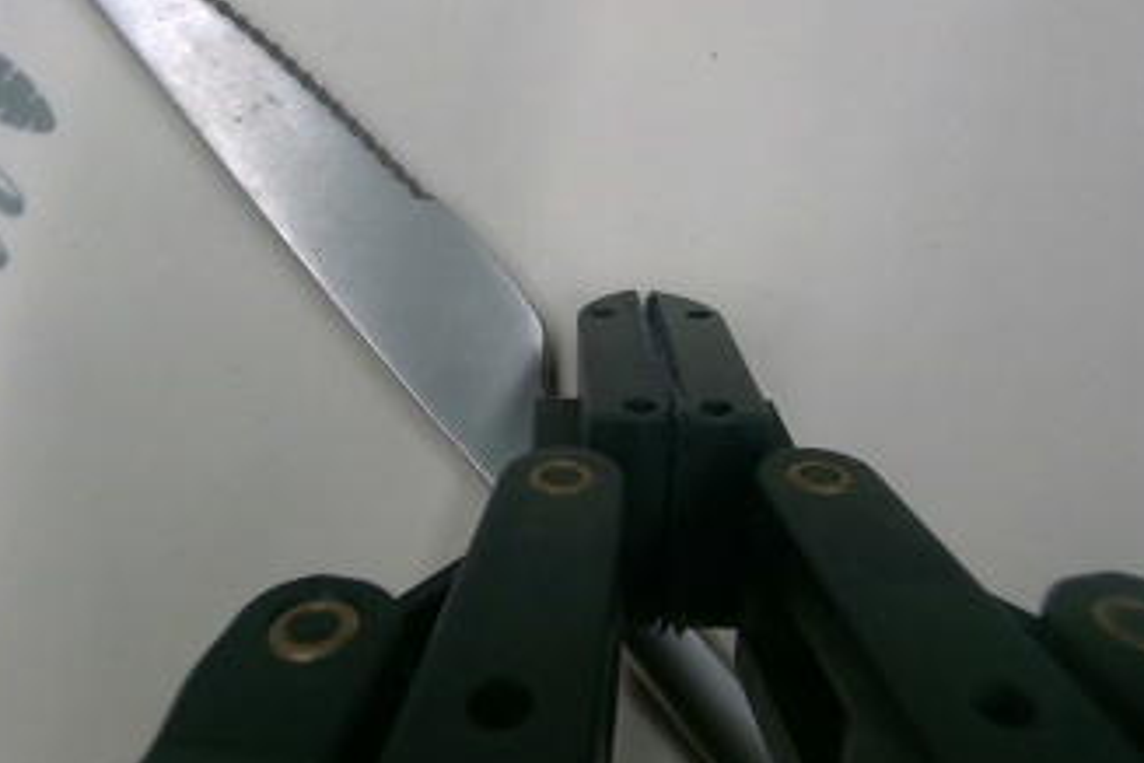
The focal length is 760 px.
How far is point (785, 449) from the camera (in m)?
0.081
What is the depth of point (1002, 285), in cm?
11.9
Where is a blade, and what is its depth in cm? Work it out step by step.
Pixel: (439, 309)
Endpoints: (277, 230), (375, 146)
Span in pixels = sqrt((375 - 277)**2 + (230 - 146)**2) = 129 px
Actual span ~ 1.9 cm
Distance from the camera = focal length * actual span / span in pixels = 760 * 1.9 / 129 = 11.2 cm
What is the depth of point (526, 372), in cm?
10.1
